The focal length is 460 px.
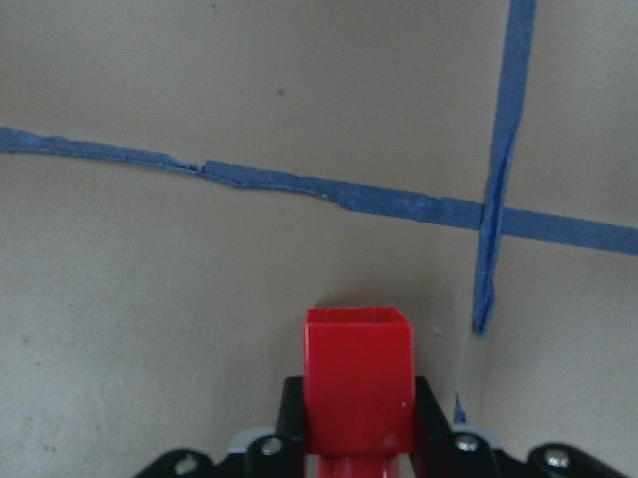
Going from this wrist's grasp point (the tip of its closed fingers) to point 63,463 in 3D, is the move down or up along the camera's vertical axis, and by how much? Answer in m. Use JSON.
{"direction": "down", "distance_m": 0.022}

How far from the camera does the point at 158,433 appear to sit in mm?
166

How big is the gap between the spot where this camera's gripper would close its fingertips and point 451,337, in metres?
0.043

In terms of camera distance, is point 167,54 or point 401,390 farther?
point 167,54

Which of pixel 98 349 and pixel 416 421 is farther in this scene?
pixel 98 349

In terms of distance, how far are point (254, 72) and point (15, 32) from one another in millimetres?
87

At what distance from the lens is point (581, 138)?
17.4 centimetres

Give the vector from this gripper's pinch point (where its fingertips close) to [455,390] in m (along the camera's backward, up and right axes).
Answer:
(-0.010, 0.002, 0.037)

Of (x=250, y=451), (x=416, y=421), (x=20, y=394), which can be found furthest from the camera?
(x=20, y=394)

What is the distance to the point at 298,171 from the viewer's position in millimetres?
169

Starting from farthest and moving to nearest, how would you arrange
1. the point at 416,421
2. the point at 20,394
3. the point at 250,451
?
the point at 20,394 → the point at 416,421 → the point at 250,451

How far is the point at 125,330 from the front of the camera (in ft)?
0.543

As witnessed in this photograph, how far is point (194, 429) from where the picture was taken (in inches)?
6.54

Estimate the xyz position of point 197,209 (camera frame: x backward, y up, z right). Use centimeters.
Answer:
(-16.7, 1.1, -4.4)

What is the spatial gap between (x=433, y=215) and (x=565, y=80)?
72 millimetres

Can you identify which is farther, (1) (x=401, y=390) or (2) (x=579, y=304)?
(2) (x=579, y=304)

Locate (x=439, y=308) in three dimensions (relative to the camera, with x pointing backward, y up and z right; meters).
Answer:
(-0.170, -0.025, 0.043)

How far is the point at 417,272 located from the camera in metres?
0.170

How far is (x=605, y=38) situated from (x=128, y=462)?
0.775 ft

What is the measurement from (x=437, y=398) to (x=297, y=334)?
0.054m

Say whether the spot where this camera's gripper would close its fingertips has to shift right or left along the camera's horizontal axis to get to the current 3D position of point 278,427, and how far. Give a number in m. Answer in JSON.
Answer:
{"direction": "left", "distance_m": 0.023}

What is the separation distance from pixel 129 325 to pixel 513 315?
140 mm

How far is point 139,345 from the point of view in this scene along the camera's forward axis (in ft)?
0.544

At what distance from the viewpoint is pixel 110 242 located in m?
0.166

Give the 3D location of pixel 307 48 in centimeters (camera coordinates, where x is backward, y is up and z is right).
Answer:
(-17.0, 7.0, -0.5)

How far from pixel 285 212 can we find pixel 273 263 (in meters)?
0.019

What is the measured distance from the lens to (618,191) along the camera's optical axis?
0.174 meters
